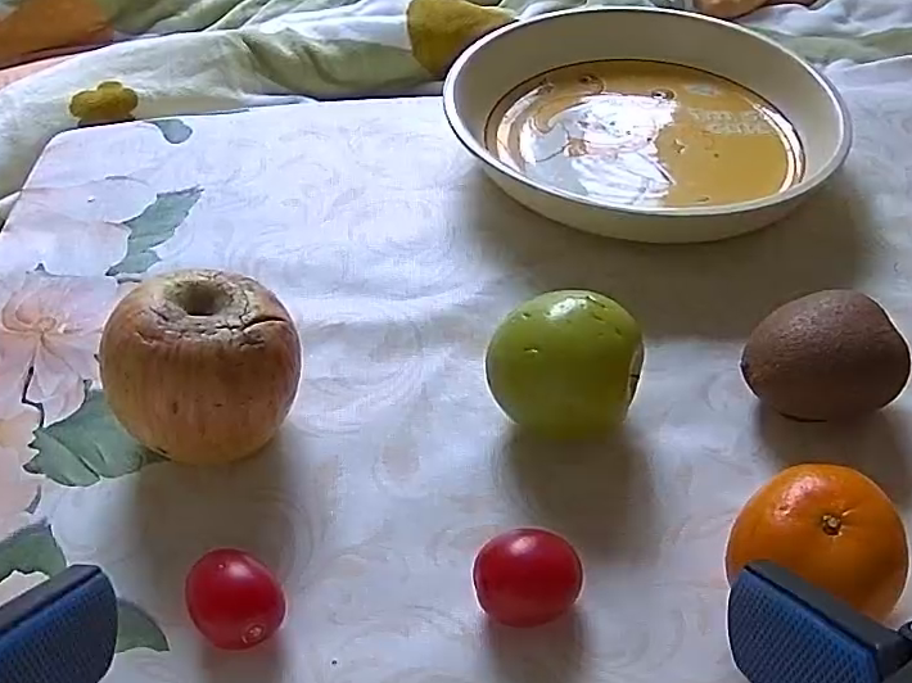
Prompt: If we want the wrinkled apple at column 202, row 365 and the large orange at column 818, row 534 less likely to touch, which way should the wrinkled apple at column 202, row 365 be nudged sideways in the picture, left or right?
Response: left

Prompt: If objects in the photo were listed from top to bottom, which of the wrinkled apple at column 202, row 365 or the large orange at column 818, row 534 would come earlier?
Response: the wrinkled apple

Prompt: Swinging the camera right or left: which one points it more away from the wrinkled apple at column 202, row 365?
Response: right

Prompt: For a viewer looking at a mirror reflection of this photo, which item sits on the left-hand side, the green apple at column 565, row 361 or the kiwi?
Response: the kiwi

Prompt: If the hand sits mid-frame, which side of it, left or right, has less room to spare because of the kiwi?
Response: right

